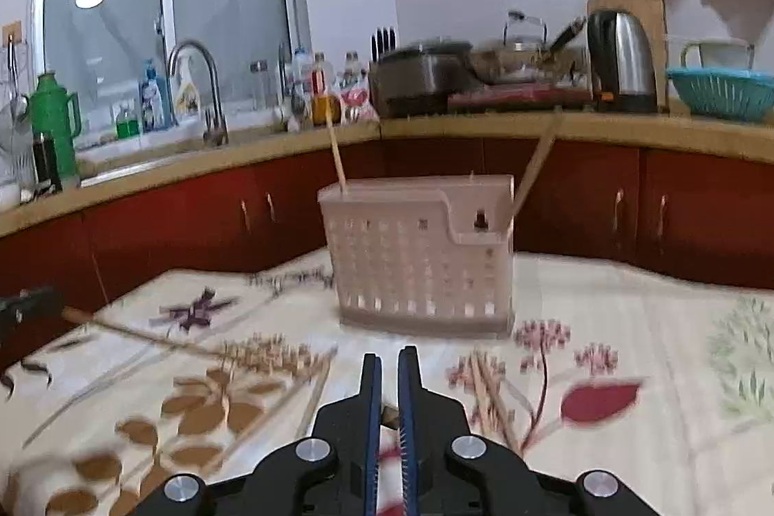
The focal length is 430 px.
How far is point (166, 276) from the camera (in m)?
0.694
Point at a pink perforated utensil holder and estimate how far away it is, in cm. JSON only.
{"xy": [413, 266], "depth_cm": 39.5}
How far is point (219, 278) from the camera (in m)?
0.649
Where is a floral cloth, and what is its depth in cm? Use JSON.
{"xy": [732, 407], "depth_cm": 23.8}
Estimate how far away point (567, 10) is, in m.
1.083
